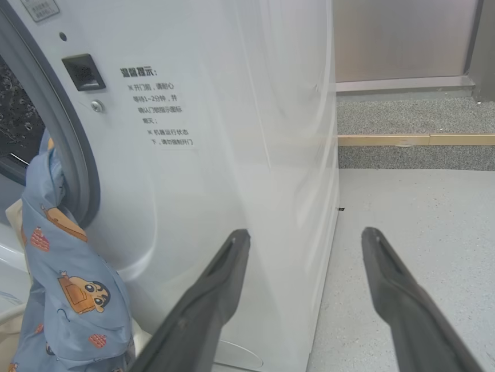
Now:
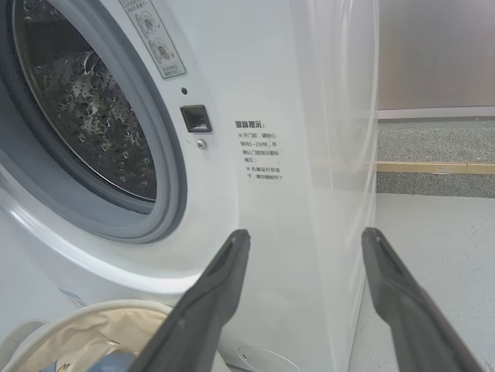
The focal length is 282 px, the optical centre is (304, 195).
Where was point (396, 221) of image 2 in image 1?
[361, 197]
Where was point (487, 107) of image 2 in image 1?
[450, 78]
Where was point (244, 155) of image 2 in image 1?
[142, 115]
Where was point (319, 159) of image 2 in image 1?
[241, 118]
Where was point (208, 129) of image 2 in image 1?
[100, 86]
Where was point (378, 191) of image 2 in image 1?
[342, 166]
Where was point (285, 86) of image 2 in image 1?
[173, 15]
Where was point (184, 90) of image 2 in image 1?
[62, 36]
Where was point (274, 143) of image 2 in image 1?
[174, 96]
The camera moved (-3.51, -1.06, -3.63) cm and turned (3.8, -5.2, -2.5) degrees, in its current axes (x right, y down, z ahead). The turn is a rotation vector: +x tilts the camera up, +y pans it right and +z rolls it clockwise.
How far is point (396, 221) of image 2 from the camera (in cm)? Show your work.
Same point in image 1: (361, 197)
Lens distortion: small
With the camera's turn undone = (361, 197) rotated by (-3.8, 5.2, 2.5) degrees = (388, 219)
Disparity in x = 388 − 396 = -8 px, too small to triangulate
Depth ≈ 82.4 cm
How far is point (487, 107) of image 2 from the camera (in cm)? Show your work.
Same point in image 1: (450, 78)
Lens distortion: small
With the camera's turn undone = (450, 78) rotated by (-3.8, 5.2, 2.5) degrees = (485, 101)
Disparity in y = 101 − 107 = -6 px, too small to triangulate
Depth ≈ 103.1 cm
